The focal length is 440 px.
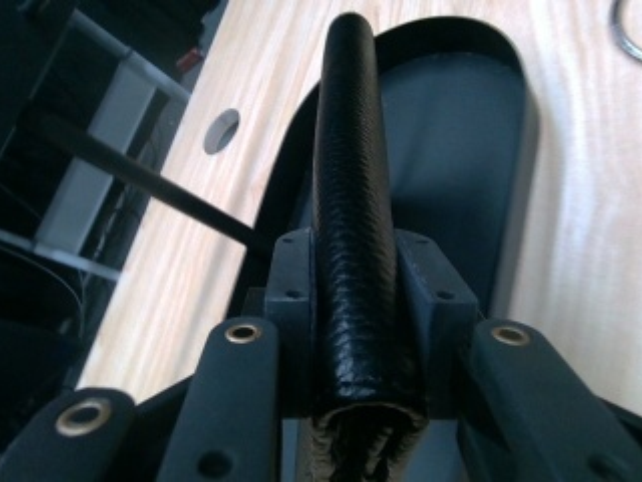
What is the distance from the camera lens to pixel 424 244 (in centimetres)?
10.3

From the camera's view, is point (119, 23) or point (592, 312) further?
point (119, 23)

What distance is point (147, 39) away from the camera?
162.0cm

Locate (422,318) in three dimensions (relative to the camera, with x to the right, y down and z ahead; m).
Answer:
(0.018, 0.014, 0.080)

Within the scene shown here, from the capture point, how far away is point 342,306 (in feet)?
0.275

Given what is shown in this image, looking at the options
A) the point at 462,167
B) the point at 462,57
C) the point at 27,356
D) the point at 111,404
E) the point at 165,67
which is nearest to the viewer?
the point at 111,404

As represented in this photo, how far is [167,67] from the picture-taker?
5.544 ft

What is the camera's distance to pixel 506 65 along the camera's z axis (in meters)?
0.242

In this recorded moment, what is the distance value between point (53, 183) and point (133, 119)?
36.3cm

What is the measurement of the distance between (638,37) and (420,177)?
4.72 inches

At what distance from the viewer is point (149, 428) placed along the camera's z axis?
6.4 cm

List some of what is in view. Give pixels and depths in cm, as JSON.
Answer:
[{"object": "oval tray", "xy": [504, 111], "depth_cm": 23.6}, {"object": "black sleeved rod", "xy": [350, 181], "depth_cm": 11.2}]

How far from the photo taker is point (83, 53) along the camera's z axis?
1464mm

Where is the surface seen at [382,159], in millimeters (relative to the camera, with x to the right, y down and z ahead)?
(18, -24, 132)

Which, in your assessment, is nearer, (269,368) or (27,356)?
(269,368)

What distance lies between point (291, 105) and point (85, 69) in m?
1.456

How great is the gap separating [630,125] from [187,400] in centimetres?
22.2

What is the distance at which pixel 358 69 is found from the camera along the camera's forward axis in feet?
0.560
